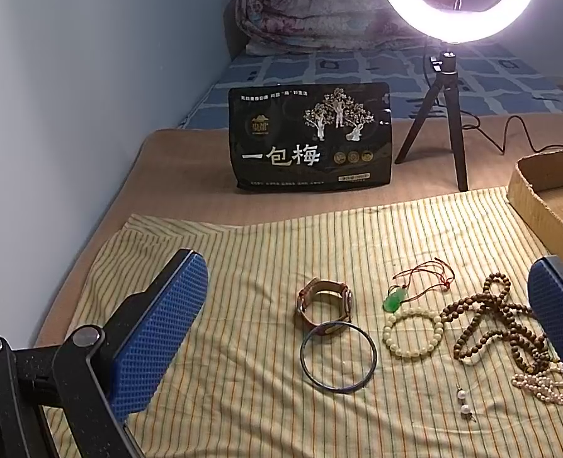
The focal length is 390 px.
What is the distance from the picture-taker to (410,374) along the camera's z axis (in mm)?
333

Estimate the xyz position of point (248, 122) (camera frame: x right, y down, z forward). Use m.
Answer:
(-0.050, -0.152, 0.547)

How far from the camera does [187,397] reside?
1.134 ft

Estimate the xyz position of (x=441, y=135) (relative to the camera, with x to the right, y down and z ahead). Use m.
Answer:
(0.298, -0.171, 0.667)

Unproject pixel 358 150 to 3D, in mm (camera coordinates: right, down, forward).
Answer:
(110, -112, 542)

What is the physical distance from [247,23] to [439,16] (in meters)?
0.92

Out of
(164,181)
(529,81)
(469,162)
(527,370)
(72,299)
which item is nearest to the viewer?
(527,370)

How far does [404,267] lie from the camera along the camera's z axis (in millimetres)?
434

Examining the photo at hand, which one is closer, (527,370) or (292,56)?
(527,370)

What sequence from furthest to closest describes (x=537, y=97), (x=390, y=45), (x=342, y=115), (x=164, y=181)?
(x=390, y=45)
(x=537, y=97)
(x=164, y=181)
(x=342, y=115)

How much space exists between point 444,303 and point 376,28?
1080 mm

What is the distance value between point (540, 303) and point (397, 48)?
129.8cm

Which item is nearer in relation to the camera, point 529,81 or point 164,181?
point 164,181

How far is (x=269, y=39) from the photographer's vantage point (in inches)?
46.96

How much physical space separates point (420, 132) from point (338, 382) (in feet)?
1.69

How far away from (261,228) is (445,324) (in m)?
0.26

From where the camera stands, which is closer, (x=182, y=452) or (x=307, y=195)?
(x=182, y=452)

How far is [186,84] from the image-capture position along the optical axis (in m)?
0.91

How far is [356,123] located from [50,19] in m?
0.47

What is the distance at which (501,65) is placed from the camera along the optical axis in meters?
1.01

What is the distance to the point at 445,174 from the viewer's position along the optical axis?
572 millimetres

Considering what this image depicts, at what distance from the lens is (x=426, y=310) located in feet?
1.24

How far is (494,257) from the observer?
1.367ft
